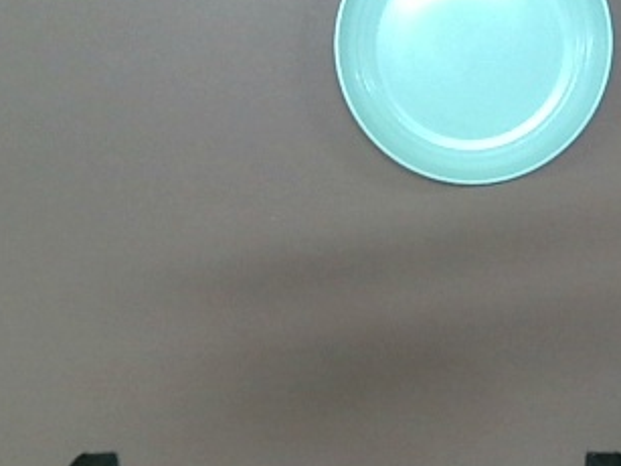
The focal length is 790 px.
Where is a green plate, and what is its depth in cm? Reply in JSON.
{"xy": [474, 43], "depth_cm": 57.2}
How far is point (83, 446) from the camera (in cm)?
62.2
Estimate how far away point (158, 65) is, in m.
0.58
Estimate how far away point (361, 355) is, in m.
0.61
